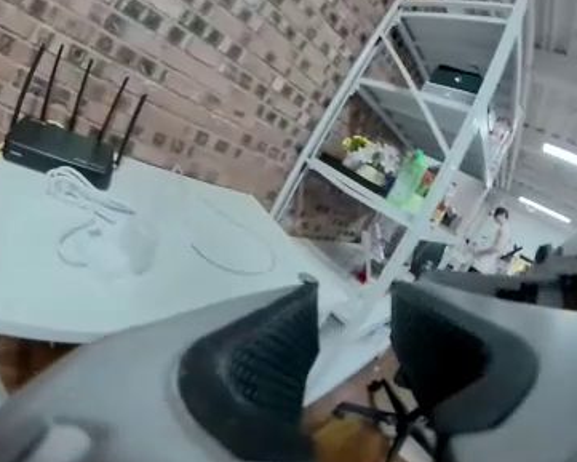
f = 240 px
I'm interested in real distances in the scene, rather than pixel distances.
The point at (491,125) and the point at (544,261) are 37 inches apart.
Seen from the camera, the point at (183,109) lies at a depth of 27 inches.
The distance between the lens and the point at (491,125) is 27 inches.
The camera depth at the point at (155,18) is 19 inches.
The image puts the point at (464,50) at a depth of 27 inches.
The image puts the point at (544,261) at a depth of 5 inches.
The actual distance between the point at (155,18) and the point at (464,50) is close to 48 inches.
